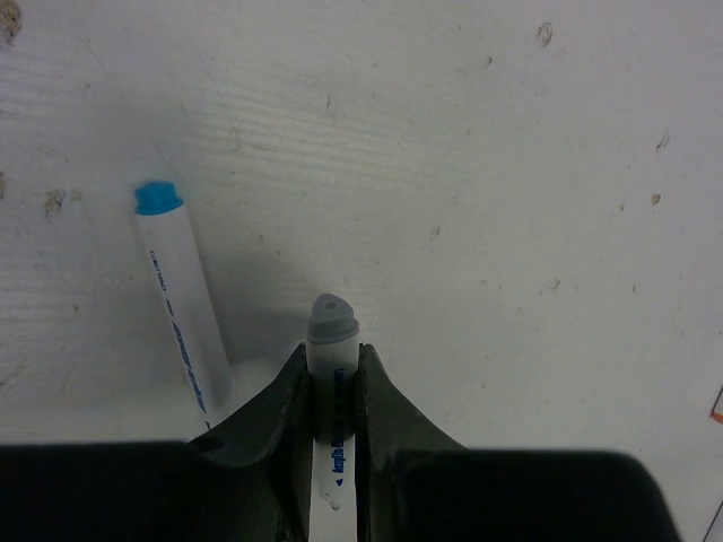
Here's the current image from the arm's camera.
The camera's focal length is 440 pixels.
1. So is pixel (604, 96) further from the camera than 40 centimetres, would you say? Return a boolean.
False
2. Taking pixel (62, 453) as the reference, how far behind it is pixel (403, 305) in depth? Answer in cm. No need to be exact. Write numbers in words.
Fourteen centimetres
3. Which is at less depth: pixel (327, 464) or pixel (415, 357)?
Pixel (327, 464)
